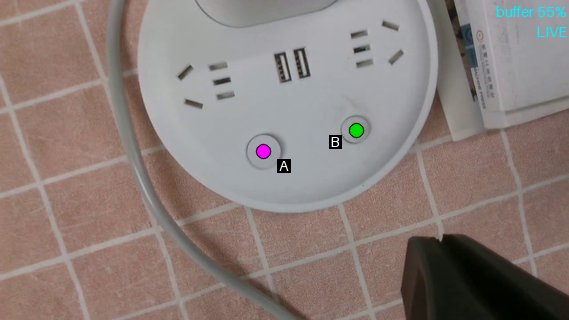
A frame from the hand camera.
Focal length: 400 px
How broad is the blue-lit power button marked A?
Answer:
1.5 cm
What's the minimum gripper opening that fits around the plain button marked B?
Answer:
1.4 cm
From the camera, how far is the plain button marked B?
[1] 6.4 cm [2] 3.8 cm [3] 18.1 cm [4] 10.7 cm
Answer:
3
